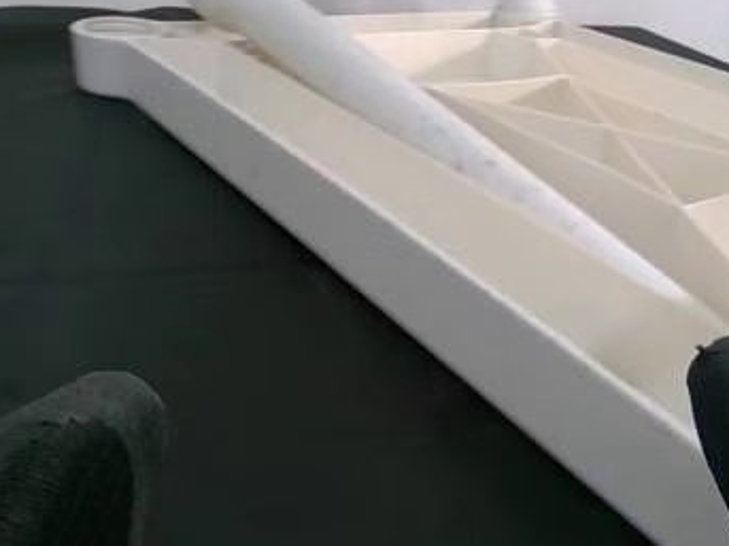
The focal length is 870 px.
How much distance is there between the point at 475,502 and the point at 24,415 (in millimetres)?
169

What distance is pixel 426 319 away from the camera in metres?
0.27

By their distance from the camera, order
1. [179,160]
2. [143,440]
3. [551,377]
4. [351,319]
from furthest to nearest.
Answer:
[179,160]
[351,319]
[551,377]
[143,440]

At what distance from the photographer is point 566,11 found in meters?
0.80

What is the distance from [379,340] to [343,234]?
1.56 inches

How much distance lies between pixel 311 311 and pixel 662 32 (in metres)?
0.66

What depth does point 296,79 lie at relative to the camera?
17.35 inches

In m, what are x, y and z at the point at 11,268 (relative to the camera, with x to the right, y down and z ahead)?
(-0.130, -0.001, 0.321)

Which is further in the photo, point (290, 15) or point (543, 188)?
point (290, 15)

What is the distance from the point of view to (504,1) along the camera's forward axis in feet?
2.19

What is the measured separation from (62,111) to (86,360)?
25.1 cm

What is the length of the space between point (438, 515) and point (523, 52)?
1.379 ft

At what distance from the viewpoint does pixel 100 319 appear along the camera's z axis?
0.968ft

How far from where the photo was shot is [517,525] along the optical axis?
0.23m

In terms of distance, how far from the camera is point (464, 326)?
253 mm

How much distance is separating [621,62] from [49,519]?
0.54 m

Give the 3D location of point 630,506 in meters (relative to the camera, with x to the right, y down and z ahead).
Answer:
(0.065, 0.057, 0.209)

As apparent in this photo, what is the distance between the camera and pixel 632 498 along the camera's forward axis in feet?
0.68

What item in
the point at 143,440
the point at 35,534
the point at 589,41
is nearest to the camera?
the point at 35,534

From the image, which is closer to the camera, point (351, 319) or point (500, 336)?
point (500, 336)

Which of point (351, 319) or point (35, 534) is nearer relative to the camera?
point (35, 534)

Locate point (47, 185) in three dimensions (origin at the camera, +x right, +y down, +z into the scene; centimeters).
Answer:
(-14.1, -3.9, 38.7)

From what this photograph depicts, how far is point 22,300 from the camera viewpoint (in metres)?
0.30
